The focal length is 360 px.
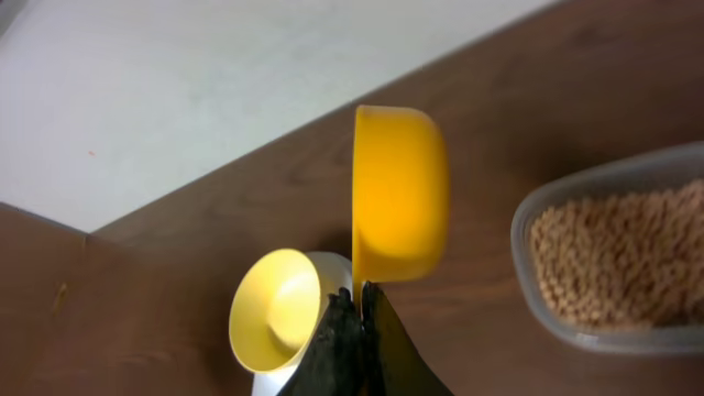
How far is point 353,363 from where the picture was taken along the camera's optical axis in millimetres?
64

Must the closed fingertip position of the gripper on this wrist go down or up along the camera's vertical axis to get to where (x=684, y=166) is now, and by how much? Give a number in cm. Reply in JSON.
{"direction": "up", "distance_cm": 5.4}

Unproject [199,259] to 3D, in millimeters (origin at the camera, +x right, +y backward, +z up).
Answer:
(-253, -604, -107)

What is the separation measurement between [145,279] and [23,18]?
17.44 inches

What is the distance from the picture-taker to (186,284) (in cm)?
59.2

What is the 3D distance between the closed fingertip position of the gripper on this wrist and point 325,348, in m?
0.03

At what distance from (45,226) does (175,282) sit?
52.2 cm

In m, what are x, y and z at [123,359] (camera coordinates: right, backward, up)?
(-0.376, -0.590, -0.272)

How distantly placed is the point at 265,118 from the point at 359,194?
53.6cm

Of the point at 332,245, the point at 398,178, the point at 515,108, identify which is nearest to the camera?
the point at 398,178

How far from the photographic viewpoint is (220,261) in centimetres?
57.0

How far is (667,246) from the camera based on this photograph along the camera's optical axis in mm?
231

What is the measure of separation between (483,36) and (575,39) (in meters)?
0.11

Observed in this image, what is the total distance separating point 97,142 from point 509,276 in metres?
0.71

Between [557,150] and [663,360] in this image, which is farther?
[557,150]

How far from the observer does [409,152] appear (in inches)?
4.12

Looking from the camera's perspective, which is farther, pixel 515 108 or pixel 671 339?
pixel 515 108

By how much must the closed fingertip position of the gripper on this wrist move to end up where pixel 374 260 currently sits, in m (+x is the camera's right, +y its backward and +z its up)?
(0.007, -0.005, 0.017)

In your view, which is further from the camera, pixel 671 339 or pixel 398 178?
pixel 671 339

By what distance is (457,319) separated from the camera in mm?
333

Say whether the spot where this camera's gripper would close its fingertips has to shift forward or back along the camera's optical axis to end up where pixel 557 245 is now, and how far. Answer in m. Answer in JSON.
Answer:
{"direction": "forward", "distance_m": 0.167}

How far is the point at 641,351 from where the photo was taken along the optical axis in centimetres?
20.2

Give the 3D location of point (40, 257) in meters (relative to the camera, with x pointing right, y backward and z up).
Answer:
(-0.736, -0.843, -0.147)

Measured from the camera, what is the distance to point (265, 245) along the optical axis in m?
0.53

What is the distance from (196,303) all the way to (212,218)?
155 millimetres

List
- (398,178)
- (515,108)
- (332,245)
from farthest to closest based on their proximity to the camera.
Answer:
(332,245) → (515,108) → (398,178)

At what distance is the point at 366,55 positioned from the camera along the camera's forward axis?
19.75 inches
